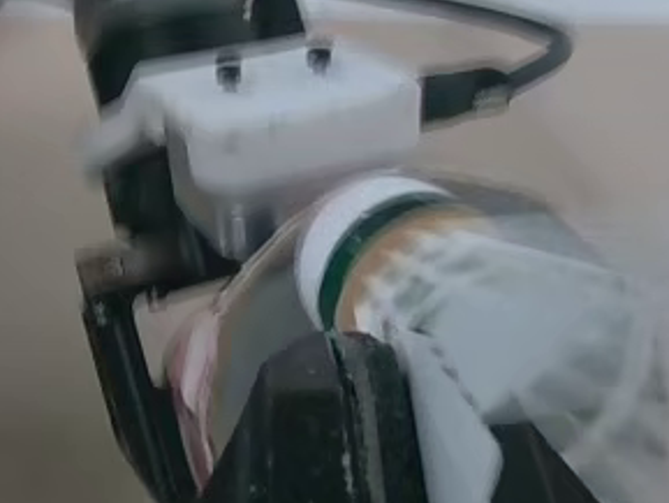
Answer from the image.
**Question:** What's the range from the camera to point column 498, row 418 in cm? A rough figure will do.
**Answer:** 8 centimeters

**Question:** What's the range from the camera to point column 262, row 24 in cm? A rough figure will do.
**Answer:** 24 centimeters

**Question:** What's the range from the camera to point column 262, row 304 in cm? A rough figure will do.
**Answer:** 13 centimeters

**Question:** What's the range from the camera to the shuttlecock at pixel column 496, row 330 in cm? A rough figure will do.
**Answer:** 9 centimeters

